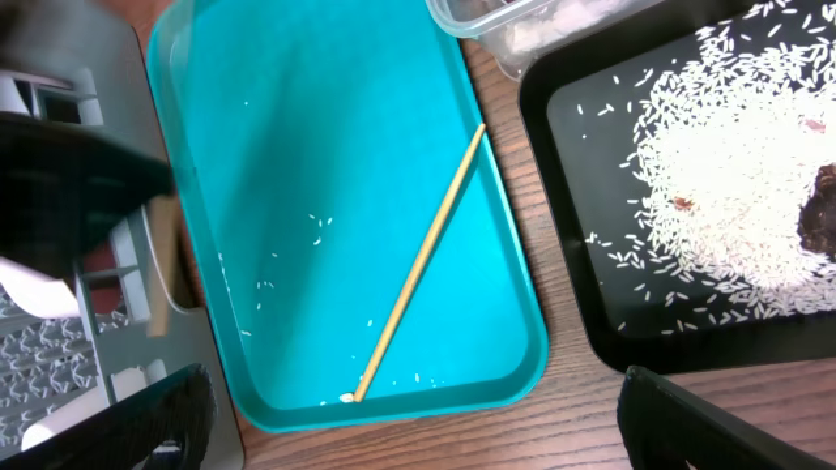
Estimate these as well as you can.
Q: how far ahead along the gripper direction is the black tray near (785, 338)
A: Roughly 11.0 centimeters.
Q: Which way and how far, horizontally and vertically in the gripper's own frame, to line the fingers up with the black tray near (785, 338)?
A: Right 19.8 centimeters, down 7.3 centimeters.
